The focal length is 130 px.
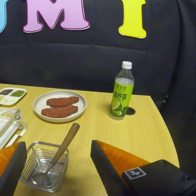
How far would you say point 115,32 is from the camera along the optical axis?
22.75 inches

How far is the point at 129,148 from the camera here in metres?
0.329

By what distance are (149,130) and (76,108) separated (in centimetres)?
26.2

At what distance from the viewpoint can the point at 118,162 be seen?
0.101m

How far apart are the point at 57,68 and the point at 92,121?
395 millimetres

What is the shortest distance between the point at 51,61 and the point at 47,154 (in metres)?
0.543

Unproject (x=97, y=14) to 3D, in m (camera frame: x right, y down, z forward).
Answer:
(0.034, -0.456, 0.520)

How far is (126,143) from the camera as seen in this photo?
34.7 centimetres

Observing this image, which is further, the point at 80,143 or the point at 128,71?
the point at 128,71

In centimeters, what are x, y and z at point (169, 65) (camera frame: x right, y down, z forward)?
(45.5, -20.9, 69.2)

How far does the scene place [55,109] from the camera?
0.434m

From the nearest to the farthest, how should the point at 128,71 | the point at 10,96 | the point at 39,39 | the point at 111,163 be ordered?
the point at 111,163 → the point at 128,71 → the point at 10,96 → the point at 39,39

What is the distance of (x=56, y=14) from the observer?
0.498 meters

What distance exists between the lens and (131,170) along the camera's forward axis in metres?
0.081

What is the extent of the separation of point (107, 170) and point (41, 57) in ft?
2.194

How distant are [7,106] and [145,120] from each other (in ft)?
1.739

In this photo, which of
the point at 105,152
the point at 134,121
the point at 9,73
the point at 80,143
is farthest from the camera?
the point at 9,73

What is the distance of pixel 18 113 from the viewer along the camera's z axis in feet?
0.999

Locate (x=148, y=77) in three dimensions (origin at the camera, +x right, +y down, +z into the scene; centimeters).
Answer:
(30.5, -12.9, 72.4)

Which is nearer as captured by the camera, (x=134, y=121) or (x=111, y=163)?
(x=111, y=163)

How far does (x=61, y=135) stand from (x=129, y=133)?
8.02 inches

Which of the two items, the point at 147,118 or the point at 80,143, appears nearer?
the point at 80,143

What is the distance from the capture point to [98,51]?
24.37 inches
